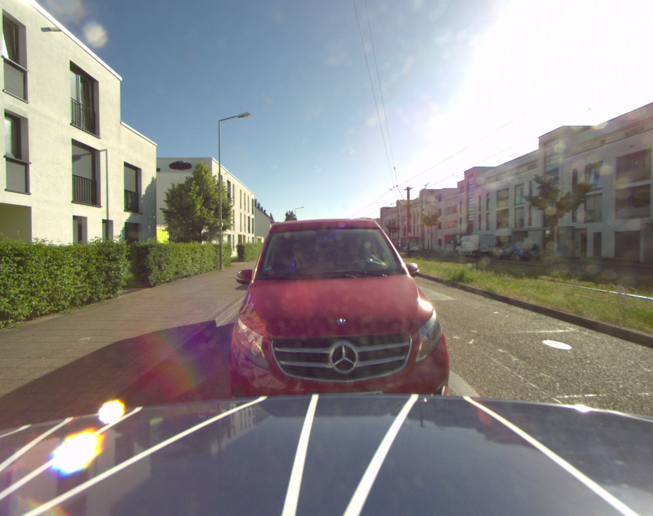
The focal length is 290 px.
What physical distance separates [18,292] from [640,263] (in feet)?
101

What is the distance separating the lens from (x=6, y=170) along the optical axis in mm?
8124

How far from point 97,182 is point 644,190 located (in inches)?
1469

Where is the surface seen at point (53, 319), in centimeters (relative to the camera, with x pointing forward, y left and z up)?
(605, 580, -129)

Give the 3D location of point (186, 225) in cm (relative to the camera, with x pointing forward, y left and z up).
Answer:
(1616, 796, 181)

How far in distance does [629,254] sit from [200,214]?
32.5 meters

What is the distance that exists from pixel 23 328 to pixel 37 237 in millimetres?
5592

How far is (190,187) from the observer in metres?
16.7

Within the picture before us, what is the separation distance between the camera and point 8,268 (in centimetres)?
480

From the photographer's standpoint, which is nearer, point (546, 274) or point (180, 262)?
point (180, 262)

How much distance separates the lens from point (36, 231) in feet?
29.6

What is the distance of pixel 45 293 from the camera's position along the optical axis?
5.53m

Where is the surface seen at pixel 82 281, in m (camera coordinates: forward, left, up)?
(6.44, 5.53, -0.53)

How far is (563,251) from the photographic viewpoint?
2743 centimetres

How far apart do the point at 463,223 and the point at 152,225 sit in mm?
46943

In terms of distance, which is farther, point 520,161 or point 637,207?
point 520,161

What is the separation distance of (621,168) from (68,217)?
123ft

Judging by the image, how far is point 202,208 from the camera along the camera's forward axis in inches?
664

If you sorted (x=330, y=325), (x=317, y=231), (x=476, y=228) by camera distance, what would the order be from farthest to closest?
(x=476, y=228) > (x=317, y=231) > (x=330, y=325)

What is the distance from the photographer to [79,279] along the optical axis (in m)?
6.37

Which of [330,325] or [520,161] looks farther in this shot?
[520,161]

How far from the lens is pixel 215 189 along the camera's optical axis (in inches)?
664

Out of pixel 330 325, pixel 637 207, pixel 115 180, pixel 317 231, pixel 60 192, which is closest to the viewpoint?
pixel 330 325
